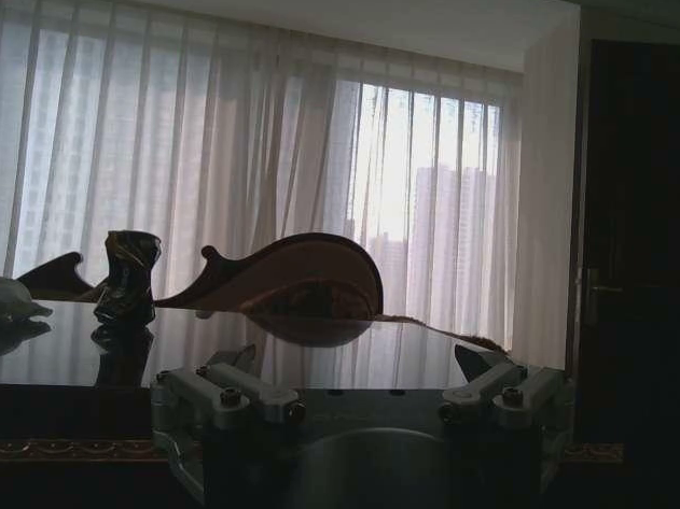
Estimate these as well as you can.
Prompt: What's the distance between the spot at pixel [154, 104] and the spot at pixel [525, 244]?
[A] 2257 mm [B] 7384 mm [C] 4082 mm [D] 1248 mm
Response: [A]

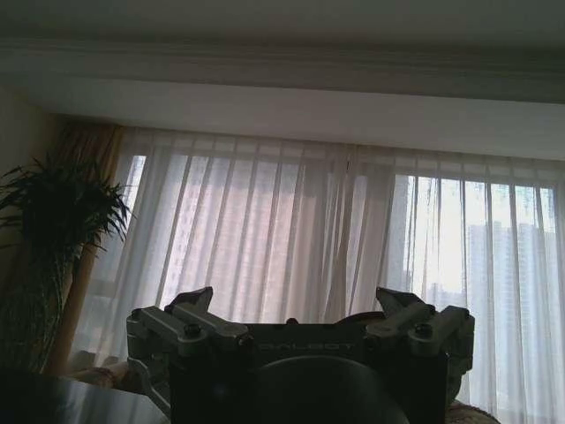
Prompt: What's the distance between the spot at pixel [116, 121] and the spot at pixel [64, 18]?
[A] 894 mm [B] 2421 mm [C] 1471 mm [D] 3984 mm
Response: [A]

